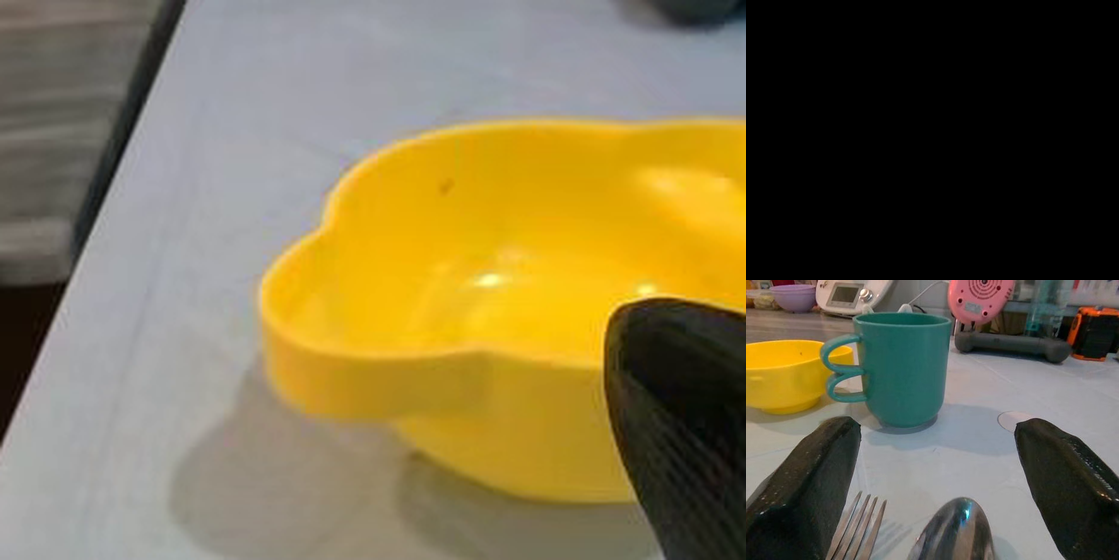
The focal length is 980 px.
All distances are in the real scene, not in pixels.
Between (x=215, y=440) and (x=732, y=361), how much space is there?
6.77 inches

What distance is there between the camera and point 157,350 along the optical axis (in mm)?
271

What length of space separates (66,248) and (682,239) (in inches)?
7.63

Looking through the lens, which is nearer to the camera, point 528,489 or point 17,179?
point 528,489

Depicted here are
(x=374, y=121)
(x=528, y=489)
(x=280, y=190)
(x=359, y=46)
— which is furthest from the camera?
(x=359, y=46)

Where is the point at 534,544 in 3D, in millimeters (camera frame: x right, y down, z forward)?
(33, 56, 214)

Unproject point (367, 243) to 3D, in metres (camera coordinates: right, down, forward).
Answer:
(-0.002, -0.009, 0.242)

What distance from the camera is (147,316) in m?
0.285

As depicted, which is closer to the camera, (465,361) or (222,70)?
(465,361)

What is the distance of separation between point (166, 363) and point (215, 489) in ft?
0.168

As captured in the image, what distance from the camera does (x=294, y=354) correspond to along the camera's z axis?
188 mm

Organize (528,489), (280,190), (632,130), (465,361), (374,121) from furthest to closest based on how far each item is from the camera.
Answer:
(374,121)
(280,190)
(632,130)
(528,489)
(465,361)

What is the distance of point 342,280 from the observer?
8.98 inches

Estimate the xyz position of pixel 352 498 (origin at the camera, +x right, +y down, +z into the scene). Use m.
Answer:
(-0.005, 0.050, 0.224)

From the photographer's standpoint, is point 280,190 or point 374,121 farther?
point 374,121

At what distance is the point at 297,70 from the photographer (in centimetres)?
46.1

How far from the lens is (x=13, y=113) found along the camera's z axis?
0.412 m

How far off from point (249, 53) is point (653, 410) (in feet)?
1.370

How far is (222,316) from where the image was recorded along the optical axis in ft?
0.936

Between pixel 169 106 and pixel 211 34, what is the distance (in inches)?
4.03

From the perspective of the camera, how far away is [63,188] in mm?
352

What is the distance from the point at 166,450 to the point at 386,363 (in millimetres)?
80

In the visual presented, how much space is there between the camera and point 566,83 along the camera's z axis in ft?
1.446
